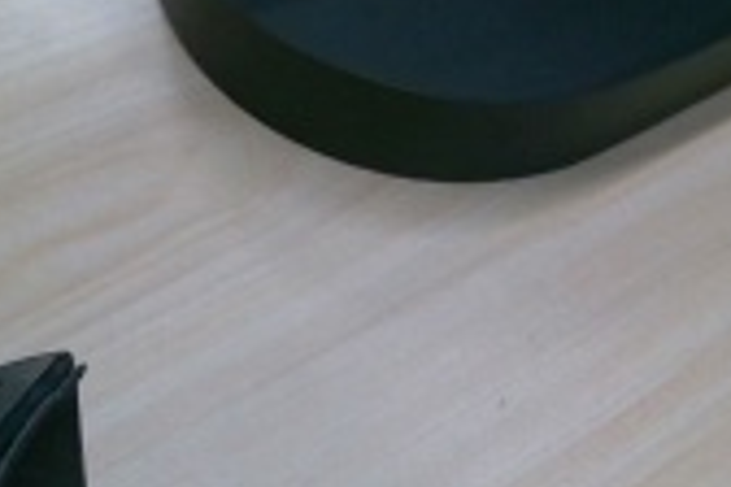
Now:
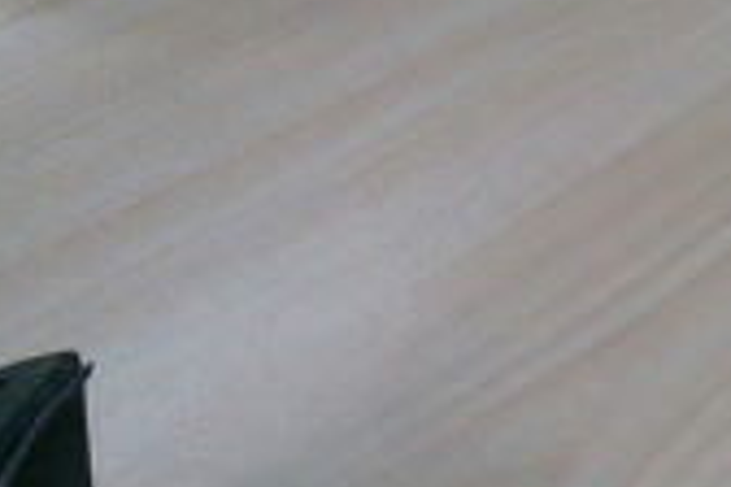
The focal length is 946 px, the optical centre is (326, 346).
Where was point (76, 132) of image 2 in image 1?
[421, 438]
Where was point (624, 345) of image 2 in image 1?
out of view
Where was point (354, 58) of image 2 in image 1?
[644, 359]
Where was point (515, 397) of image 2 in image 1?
out of view
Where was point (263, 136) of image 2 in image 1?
[571, 440]
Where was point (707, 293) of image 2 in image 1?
out of view
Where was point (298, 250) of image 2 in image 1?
out of view
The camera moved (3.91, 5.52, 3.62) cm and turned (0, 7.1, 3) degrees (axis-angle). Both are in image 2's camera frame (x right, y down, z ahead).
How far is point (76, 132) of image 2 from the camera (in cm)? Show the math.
Match in image 1: (421, 438)
Lens distortion: small
Corrected for the turn = (421, 438) rotated by (0, -7.1, -3) degrees = (308, 436)
Parallax in y = 436 - 132 = 304 px
Pixels from centre = 436 - 346 = 90 px
Depth = (focal length * move down - pixels from centre * move ahead) / parallax = (946 * 5.52 - 90 * 3.62) / 304 = (5221.92 - 325.8) / 304 = 4896.12 / 304 = 16.1 cm
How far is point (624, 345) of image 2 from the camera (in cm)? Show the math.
Match in image 1: out of view, so can't triangulate
Estimated depth ≈ 16.3 cm
